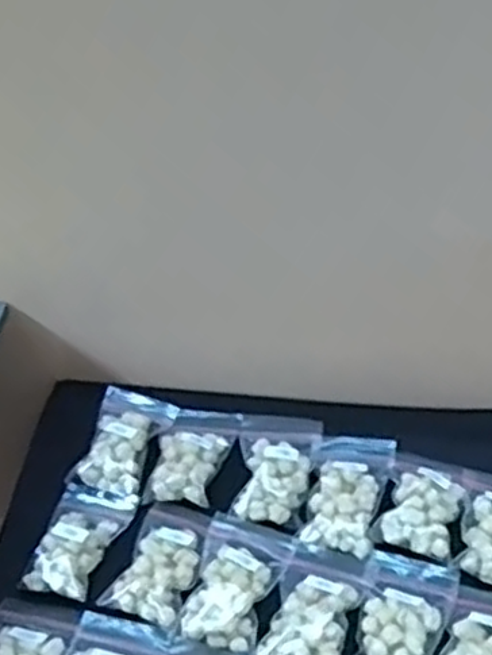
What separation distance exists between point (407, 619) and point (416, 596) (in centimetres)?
1.8

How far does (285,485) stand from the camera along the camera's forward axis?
19.34 inches

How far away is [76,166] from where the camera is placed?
43.7cm

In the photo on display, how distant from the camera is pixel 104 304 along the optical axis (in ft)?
1.723

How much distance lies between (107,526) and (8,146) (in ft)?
0.699

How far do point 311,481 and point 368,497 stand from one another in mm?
36

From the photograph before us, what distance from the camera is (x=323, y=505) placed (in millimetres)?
479

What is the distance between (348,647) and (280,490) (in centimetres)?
9.9

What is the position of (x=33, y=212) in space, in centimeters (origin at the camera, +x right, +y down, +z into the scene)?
(-10.7, -5.7, 44.6)

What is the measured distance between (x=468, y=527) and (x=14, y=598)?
25.2cm

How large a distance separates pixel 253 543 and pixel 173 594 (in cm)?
5.2

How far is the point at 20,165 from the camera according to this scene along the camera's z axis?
412mm

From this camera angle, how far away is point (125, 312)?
535 mm

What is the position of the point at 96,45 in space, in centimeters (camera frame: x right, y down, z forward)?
(-6.7, -12.7, 40.3)

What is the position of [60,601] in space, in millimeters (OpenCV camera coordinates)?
(-100, 149, 459)

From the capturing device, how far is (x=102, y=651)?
43.2cm

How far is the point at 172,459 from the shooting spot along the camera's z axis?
50.4 cm

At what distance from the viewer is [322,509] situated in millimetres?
477
